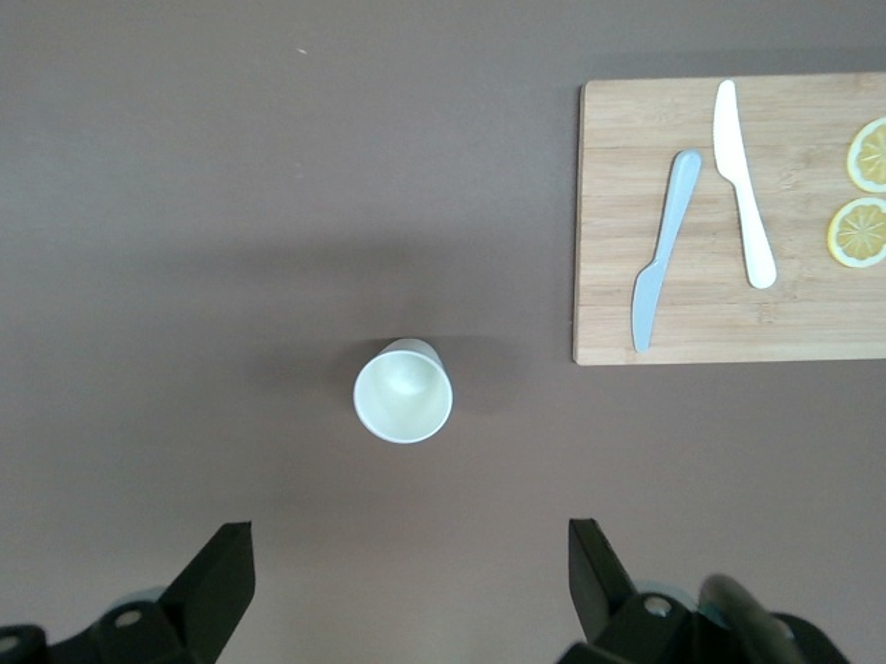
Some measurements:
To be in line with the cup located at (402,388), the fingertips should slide 1.0 inches to the left.
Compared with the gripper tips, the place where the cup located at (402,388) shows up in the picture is higher.
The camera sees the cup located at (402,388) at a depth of 19.2 inches.
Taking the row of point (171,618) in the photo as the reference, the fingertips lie above it.
